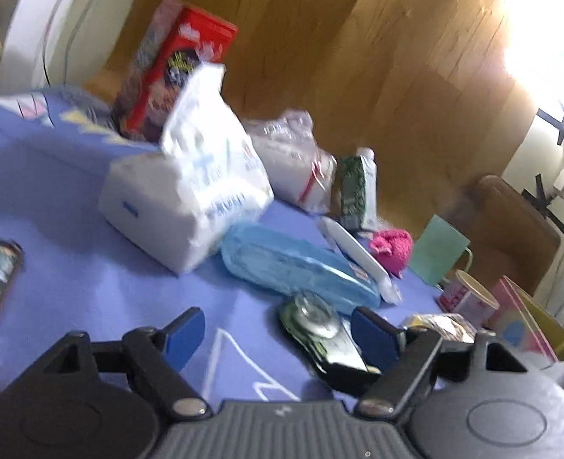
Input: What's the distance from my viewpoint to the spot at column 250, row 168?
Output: Around 27.0 centimetres.
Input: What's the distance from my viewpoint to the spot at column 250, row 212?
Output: Around 26.6 centimetres.
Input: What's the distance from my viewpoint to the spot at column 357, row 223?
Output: Around 46.9 centimetres.
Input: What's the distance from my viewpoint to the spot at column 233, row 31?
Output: Around 35.0 centimetres.
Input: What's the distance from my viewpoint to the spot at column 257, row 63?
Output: Around 46.6 centimetres.
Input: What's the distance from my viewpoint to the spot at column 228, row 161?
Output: Around 24.3 centimetres.
